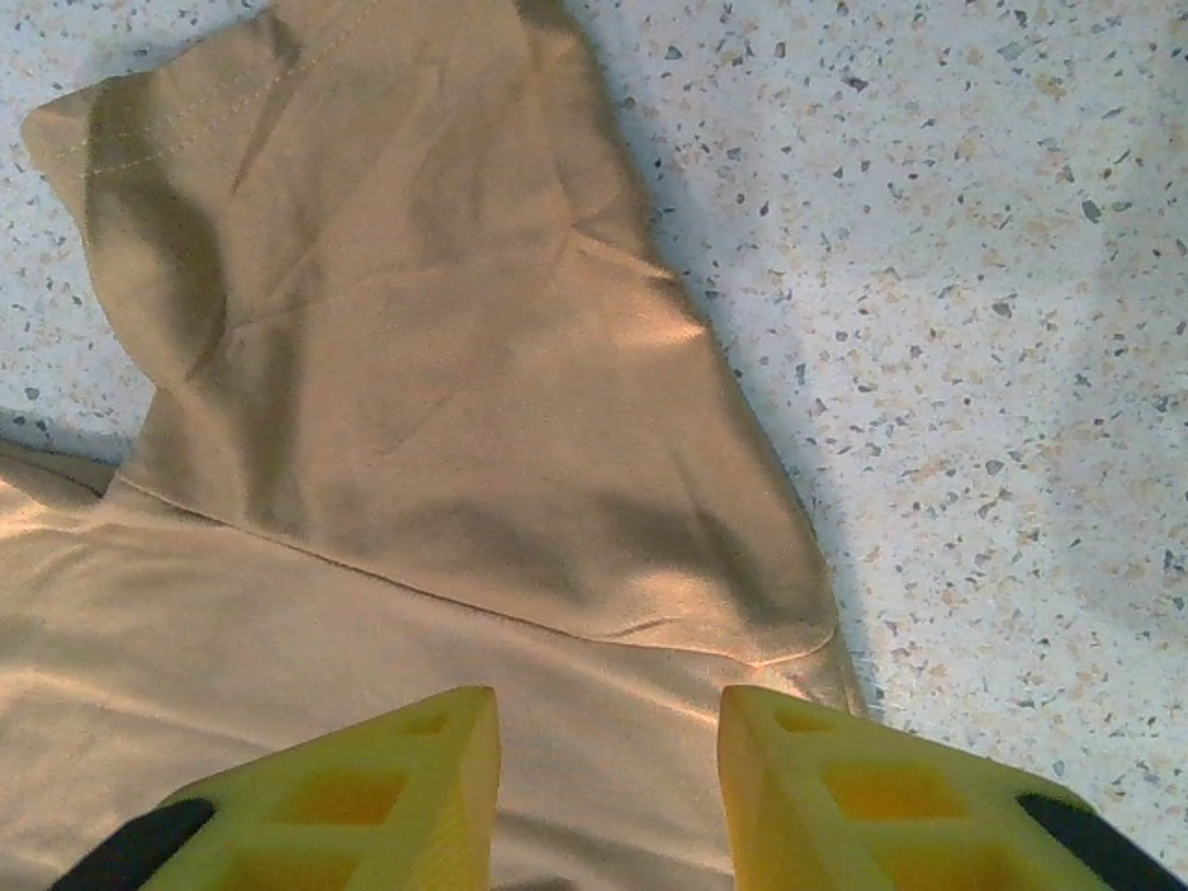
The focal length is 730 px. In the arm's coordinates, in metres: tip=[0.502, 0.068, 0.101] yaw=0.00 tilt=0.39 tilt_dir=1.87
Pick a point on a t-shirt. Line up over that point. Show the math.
T-shirt: at (451, 446)
Going straight down, the gripper lands at: (648, 566)
Offset right in the picture: about -0.048 m
Offset up in the picture: about 0.029 m
Picture right, in the arm's axes = (cos(yaw), sin(yaw)) = (cos(0.00), sin(0.00)) = (1.000, 0.000)
Picture up, in the arm's axes = (-sin(yaw), cos(yaw)) = (0.000, 1.000)
Move = offset right * picture right + offset up * picture up = -0.048 * (1.000, 0.000) + 0.029 * (0.000, 1.000) = (-0.048, 0.029) m
Goal = tip + move = (0.502, 0.068) + (-0.048, 0.029) = (0.454, 0.097) m
Distance to move = sqrt((-0.048)^2 + 0.029^2) = 0.056 m
Lined up before moving (within 0.02 m)? 0.056 >= 0.02, so no
